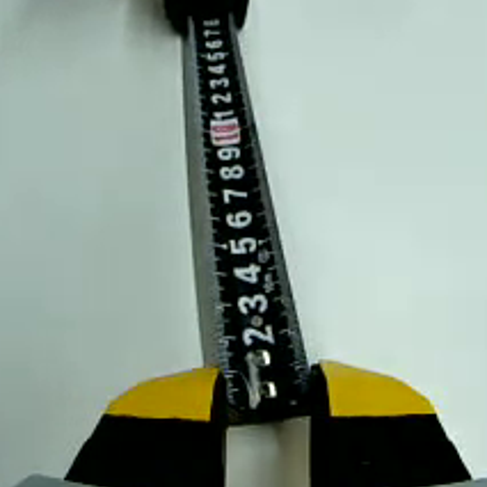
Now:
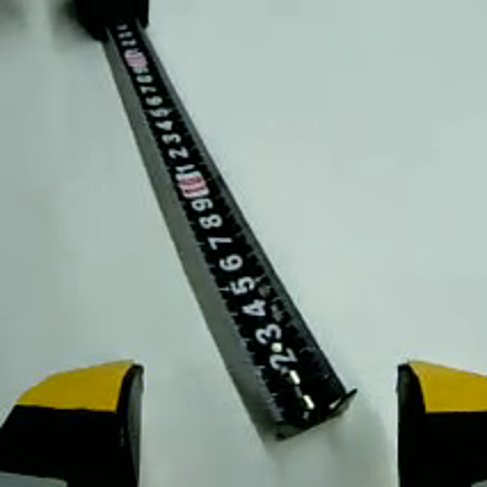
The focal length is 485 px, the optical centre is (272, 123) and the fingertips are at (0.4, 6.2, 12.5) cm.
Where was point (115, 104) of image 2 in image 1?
[176, 90]
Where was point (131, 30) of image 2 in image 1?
[220, 25]
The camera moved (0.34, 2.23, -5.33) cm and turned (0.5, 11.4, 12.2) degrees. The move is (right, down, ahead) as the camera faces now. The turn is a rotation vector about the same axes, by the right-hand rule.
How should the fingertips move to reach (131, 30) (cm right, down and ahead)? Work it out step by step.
Same point in image 1: (220, 25)
Lens distortion: too large to triangulate
Depth by eye ≈ 28.6 cm
Right of the camera ≈ -8.7 cm
Down from the camera ≈ -5.7 cm
From the fingertips = (right, down, depth) − fingertips = (-8.7, -5.7, 28.6) − (0.4, 6.2, 12.5) = (-9.1, -11.9, 16.1) cm
Between the fingers? no
